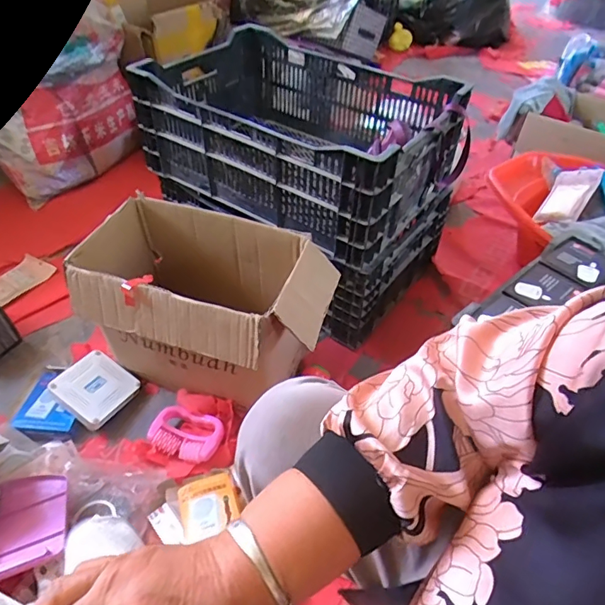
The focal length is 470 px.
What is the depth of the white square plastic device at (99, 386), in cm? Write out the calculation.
Edges: (117, 363), (69, 412)
Physical size ≈ 13.4 cm
Size in the image = √((117 − 69)² + (412 − 363)²) = 69 px
Depth = focal length × physical size / size in the image = 470 × 13.4 / 69 = 91.3 cm
